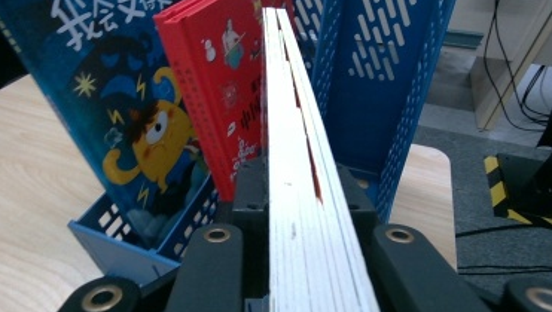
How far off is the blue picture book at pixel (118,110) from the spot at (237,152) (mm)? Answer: It comes to 105mm.
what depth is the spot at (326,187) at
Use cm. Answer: That's 8.1cm.
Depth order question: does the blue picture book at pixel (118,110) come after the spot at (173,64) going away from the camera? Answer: yes
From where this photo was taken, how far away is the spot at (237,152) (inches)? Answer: Looks like 9.9in.
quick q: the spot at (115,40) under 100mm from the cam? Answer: no
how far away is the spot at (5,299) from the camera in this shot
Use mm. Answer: Approximately 304mm.
